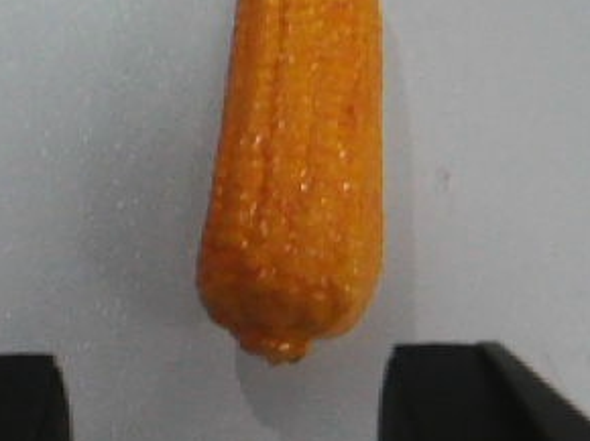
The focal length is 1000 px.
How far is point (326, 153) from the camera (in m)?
0.244
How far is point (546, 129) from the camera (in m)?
0.290
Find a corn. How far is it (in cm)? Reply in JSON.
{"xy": [291, 253], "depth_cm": 23.5}
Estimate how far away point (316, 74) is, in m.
0.256
